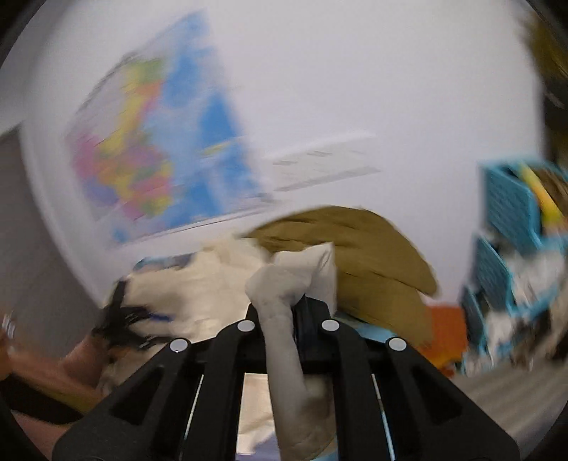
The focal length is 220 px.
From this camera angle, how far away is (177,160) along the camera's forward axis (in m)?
0.592

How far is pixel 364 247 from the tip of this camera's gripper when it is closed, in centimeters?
37.0

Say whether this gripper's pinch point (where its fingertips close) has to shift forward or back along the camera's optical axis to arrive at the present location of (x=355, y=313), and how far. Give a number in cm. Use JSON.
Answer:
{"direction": "forward", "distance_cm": 22.9}

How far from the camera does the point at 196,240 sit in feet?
2.353

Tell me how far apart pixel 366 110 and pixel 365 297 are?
0.432m

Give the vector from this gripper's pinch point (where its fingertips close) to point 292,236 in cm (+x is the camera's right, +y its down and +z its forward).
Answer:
(1.9, -3.2, 40.0)

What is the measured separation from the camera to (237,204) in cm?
63.1

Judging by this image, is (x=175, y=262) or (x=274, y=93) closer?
(x=274, y=93)

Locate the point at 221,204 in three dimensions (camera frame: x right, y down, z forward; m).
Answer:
(-0.189, -0.090, 0.640)

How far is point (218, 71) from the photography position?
43.4 centimetres

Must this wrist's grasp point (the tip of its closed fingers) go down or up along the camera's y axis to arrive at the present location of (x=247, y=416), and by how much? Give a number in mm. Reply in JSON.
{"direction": "down", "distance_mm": 246}

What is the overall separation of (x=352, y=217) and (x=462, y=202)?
1.199 ft

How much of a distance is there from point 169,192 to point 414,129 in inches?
29.68

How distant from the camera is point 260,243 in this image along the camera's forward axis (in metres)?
0.549

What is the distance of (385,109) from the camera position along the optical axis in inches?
17.41

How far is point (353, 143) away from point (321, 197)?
6.64 inches

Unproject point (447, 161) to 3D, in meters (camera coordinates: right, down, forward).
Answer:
(0.452, -0.202, 0.461)

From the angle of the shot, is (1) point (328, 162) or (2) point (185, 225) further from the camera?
(2) point (185, 225)

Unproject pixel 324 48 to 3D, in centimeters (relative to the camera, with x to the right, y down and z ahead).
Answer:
(9.7, -45.0, 38.5)

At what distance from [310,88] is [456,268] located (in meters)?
0.732

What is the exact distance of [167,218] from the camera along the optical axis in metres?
0.705

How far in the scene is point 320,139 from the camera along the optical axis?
0.510 meters

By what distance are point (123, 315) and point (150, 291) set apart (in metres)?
0.292

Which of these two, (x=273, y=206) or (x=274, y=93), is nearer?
(x=274, y=93)

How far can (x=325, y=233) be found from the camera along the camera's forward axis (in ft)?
1.678
